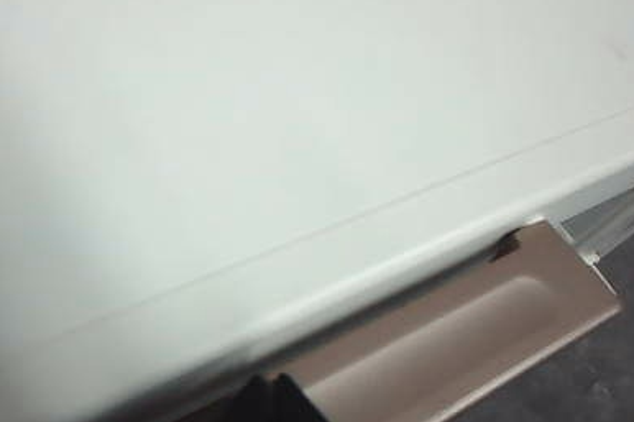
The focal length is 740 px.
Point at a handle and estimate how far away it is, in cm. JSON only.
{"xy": [441, 347], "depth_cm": 14.8}
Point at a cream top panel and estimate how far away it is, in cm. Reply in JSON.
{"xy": [196, 68], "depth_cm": 15.7}
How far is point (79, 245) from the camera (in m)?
0.13
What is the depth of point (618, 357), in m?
0.42
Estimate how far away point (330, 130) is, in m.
0.16
